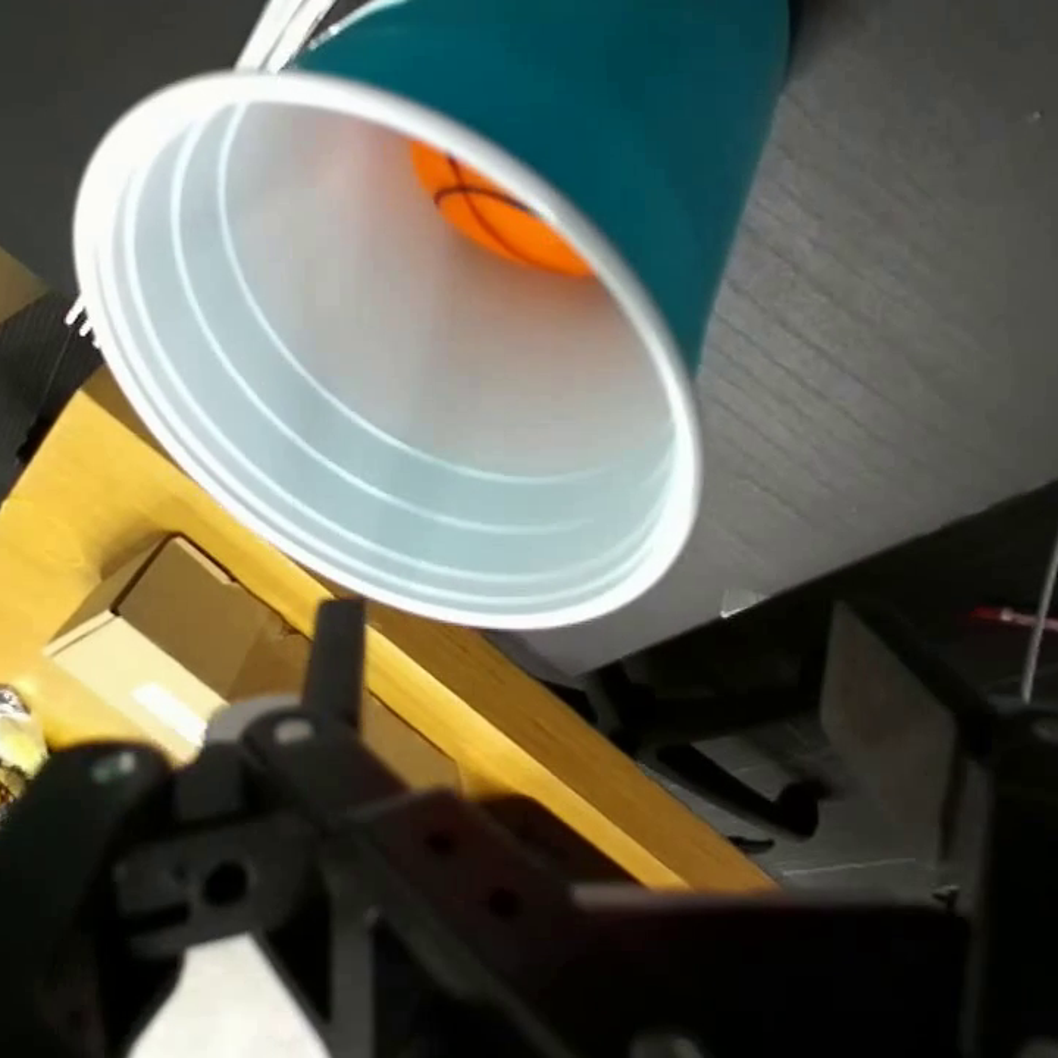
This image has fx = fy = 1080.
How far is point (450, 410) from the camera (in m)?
0.205
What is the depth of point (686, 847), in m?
0.445
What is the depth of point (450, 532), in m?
0.192
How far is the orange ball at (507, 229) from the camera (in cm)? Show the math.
Real size ≈ 3.9 cm
Opposite edges: (411, 162), (573, 276)
Size in the image = √((573 - 411)² + (276 - 162)²) = 198 px
Distance = focal length · real size / size in the image = 1080 · 3.9 / 198 = 21.3 cm
